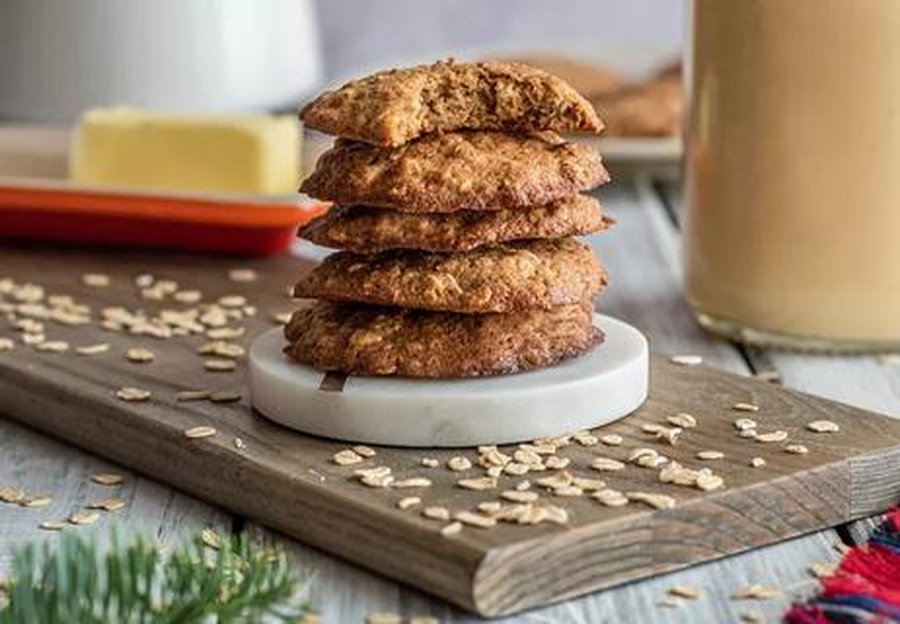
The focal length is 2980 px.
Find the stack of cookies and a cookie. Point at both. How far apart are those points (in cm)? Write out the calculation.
Stack of cookies: at (450, 225), depth ≈ 74.9 cm
Cookie: at (437, 342), depth ≈ 75.3 cm
Difference across the image ≈ 3.0 cm
Depth difference = 75.3 − 74.9 = 0.4 cm
Straight-line distance = √(difference across the image² + depth difference²) = √(3.0² + 0.4²) = 3.0 cm
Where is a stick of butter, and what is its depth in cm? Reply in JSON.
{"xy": [187, 151], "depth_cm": 100.8}
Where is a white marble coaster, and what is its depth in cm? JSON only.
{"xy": [456, 400], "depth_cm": 74.2}
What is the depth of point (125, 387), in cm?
80.0
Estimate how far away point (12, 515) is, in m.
0.743
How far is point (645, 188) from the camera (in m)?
1.165
